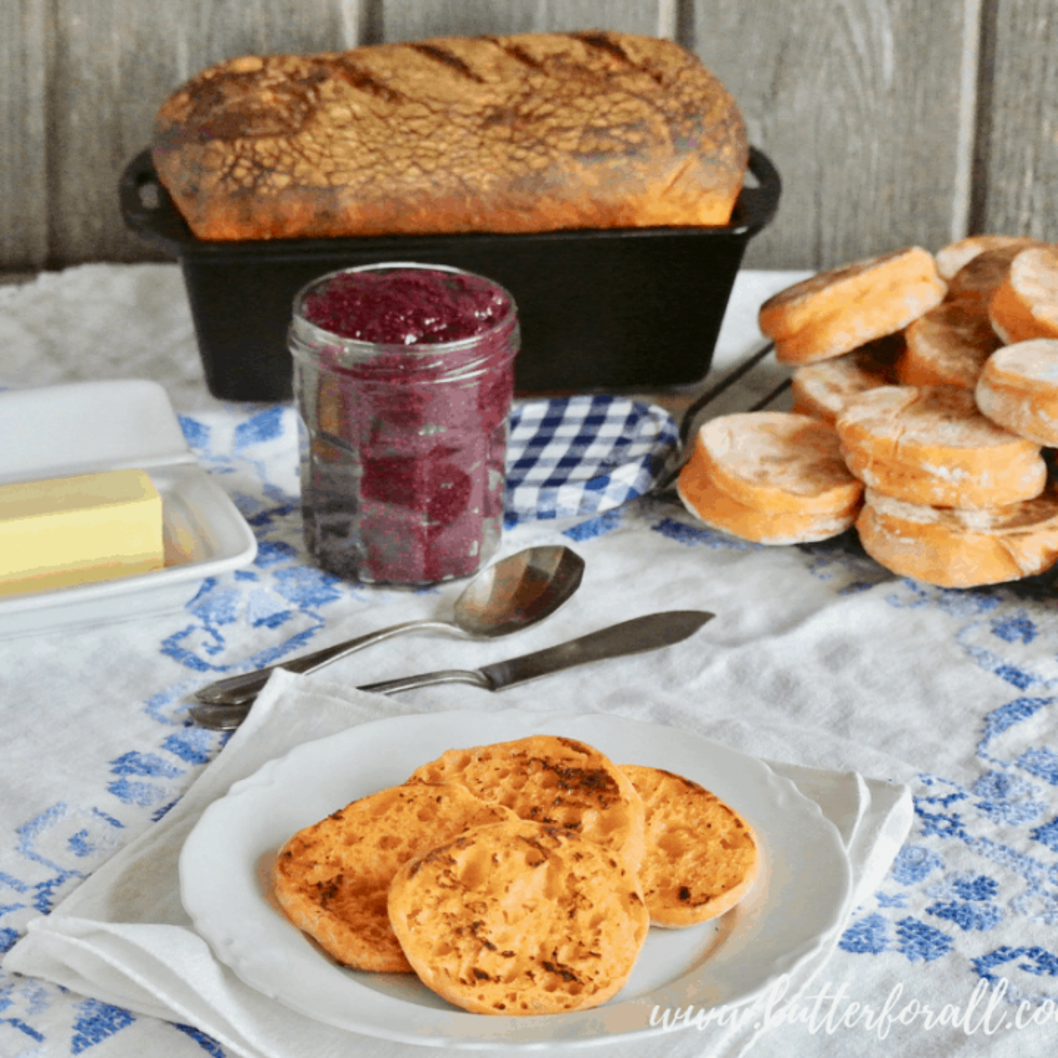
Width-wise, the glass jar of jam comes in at 8 cm.
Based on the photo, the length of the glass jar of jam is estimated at 12 cm.
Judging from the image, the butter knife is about 19 cm long.
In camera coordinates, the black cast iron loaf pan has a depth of 81 cm.
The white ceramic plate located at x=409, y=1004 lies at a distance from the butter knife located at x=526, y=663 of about 18 cm.
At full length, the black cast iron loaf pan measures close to 27 cm.
